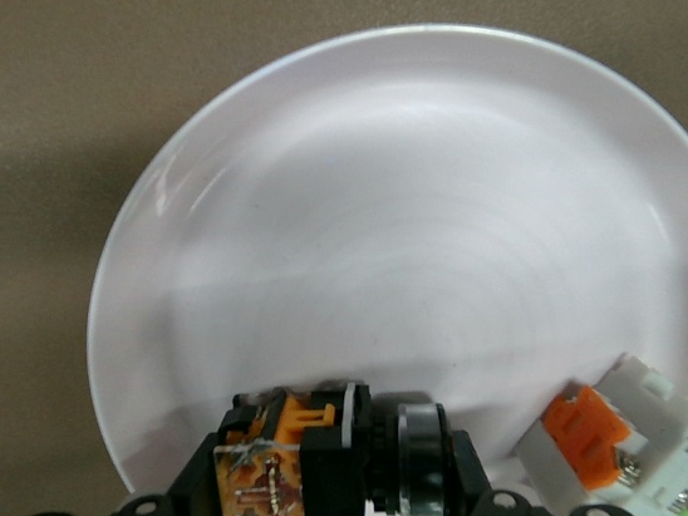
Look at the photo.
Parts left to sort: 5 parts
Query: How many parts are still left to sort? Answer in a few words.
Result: 5 parts
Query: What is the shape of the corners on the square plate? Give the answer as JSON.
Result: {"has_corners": false, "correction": "The plate is round, not square."}
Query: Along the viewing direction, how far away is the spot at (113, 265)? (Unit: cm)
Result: 12.7cm
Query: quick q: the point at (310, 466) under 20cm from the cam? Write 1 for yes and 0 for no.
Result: 1
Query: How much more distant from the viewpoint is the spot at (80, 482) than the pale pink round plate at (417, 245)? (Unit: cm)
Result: 2.3cm
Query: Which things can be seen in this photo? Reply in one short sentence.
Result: A round white plate on a brown surface, a black and orange component with a clear cover, a white and orange component, and parts of a black gripper are in view.
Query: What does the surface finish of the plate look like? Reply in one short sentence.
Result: The plate is smooth and glossy, with bright reflections on it.
